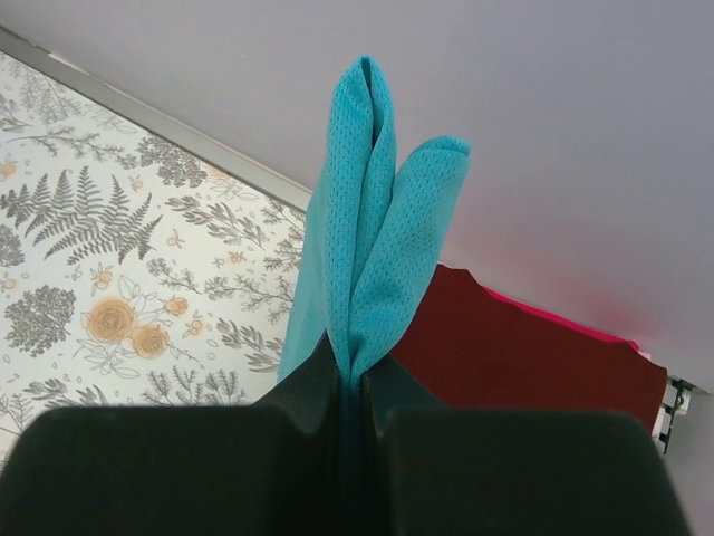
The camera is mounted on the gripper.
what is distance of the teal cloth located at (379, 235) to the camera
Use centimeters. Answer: 10.3
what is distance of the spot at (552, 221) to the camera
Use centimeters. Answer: 30.8
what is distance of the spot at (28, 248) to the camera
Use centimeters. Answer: 40.4
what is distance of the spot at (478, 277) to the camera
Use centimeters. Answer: 43.2
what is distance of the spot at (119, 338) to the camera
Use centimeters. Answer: 38.7
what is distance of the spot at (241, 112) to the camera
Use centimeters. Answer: 38.9
